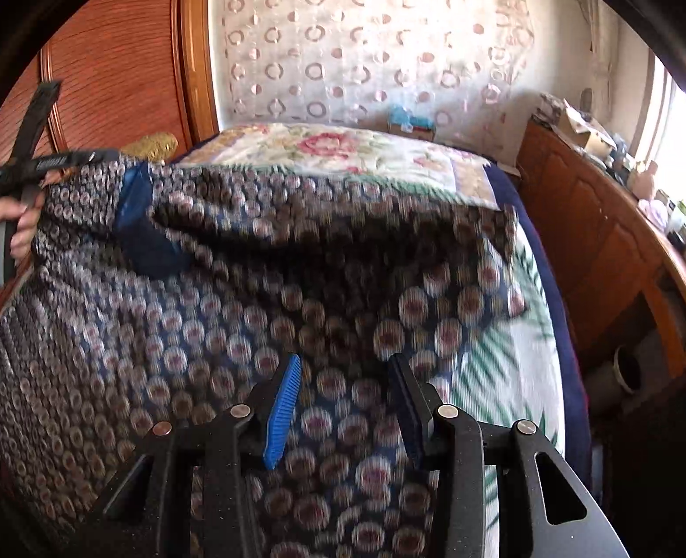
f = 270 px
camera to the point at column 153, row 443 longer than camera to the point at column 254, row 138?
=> no
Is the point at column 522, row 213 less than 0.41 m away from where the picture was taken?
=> no
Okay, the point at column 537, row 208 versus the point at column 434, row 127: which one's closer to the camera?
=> the point at column 537, row 208
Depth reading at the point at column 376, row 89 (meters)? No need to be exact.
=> roughly 1.6 m
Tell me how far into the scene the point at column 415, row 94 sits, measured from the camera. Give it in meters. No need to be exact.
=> roughly 1.5 m
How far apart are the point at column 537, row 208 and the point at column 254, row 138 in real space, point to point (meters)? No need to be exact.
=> roughly 1.6 m
